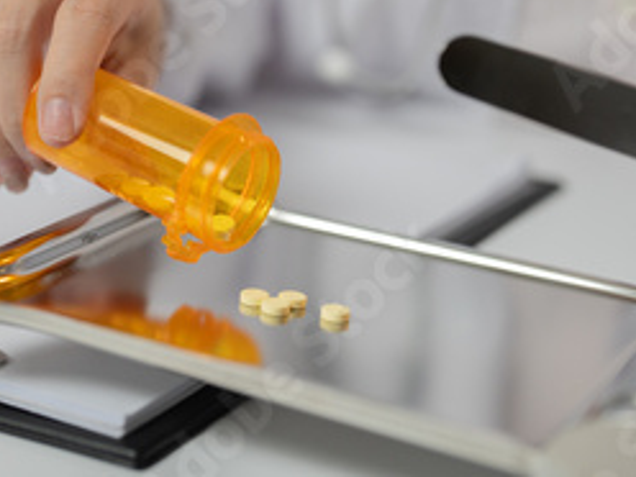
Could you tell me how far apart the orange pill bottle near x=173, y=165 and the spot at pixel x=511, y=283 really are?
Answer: 10.8 cm
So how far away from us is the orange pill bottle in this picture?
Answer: 57.3 cm
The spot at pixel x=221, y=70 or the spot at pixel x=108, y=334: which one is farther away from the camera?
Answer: The spot at pixel x=221, y=70
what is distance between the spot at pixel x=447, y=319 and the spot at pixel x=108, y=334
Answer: 10.2 cm
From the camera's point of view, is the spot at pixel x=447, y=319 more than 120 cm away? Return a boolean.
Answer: False
